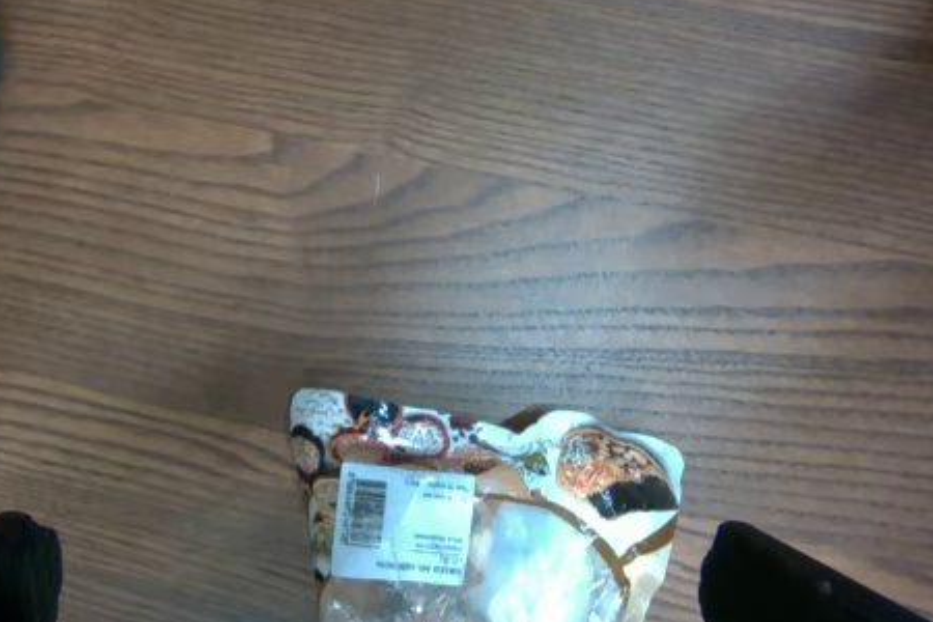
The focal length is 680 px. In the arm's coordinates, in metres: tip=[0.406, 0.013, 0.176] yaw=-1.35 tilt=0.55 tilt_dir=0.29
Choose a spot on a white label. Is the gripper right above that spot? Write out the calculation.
White label: pixel (403, 509)
Where the gripper would land: (387, 446)
Offset right in the picture ≈ 0.005 m
Offset up in the picture ≈ -0.022 m
Picture right, in the arm's axes = (cos(yaw), sin(yaw)) = (cos(-1.35), sin(-1.35)) = (0.219, -0.976)
Picture up, in the arm's axes = (-sin(yaw), cos(yaw)) = (0.976, 0.219)
Move = offset right × picture right + offset up × picture up = 0.005 × (0.219, -0.976) + (-0.022) × (0.976, 0.219) = (-0.020, -0.010) m
New position = tip + move = (0.406, 0.013) + (-0.020, -0.010) = (0.386, 0.003) m
Distance to move = √((-0.020)² + (-0.010)²) = 0.022 m
Lined up (within 0.02 m)? 0.022 ≥ 0.02, so no
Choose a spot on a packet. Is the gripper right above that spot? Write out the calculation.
Packet: pixel (490, 529)
Where the gripper would land: (387, 446)
Offset right in the picture ≈ 0.038 m
Offset up in the picture ≈ -0.030 m
Picture right, in the arm's axes = (cos(yaw), sin(yaw)) = (cos(-1.35), sin(-1.35)) = (0.219, -0.976)
Picture up, in the arm's axes = (-sin(yaw), cos(yaw)) = (0.976, 0.219)
Move = offset right × picture right + offset up × picture up = 0.038 × (0.219, -0.976) + (-0.030) × (0.976, 0.219) = (-0.021, -0.044) m
New position = tip + move = (0.406, 0.013) + (-0.021, -0.044) = (0.385, -0.031) m
Distance to move = √((-0.021)² + (-0.044)²) = 0.049 m
Lined up (within 0.02 m)? 0.049 ≥ 0.02, so no
